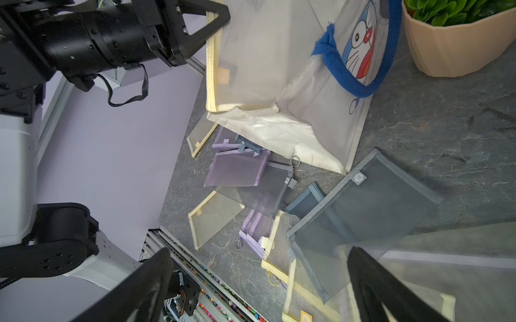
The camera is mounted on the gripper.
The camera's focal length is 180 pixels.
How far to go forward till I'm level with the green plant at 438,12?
21.2 cm
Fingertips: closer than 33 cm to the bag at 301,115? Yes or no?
yes
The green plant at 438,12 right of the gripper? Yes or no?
yes
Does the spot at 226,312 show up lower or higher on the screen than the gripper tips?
lower
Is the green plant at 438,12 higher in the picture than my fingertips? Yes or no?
yes
